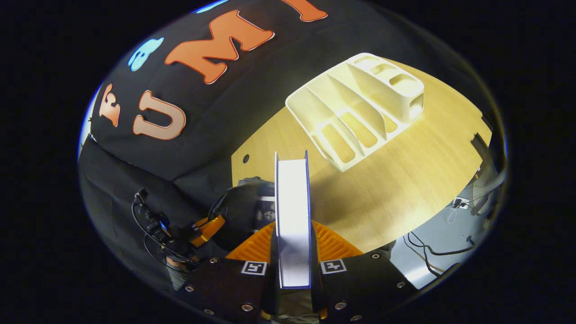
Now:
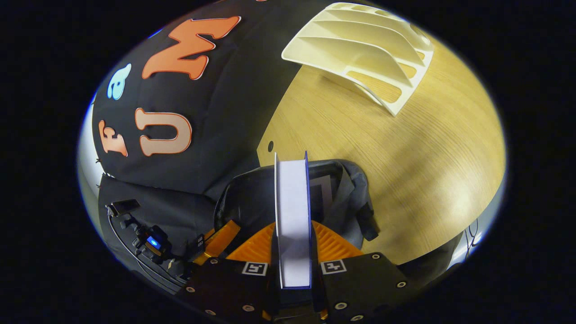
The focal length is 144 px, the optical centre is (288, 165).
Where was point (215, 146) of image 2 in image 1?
[197, 144]
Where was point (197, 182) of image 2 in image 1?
[170, 169]
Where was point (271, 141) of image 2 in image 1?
[247, 154]
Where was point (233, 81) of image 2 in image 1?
[236, 96]
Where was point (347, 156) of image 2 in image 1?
hidden
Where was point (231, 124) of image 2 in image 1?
[219, 130]
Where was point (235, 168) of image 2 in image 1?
[206, 166]
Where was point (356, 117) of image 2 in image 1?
[316, 161]
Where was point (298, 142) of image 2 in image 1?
[269, 164]
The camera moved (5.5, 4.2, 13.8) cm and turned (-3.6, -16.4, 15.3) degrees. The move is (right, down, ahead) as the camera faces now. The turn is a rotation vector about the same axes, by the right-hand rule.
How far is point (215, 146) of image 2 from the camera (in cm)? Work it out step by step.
Match in image 1: (197, 144)
Lens distortion: too large to triangulate
Depth by eye ≈ 67.5 cm
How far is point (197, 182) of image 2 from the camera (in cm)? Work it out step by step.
Match in image 1: (170, 169)
Lens distortion: too large to triangulate
Depth by eye ≈ 80.2 cm
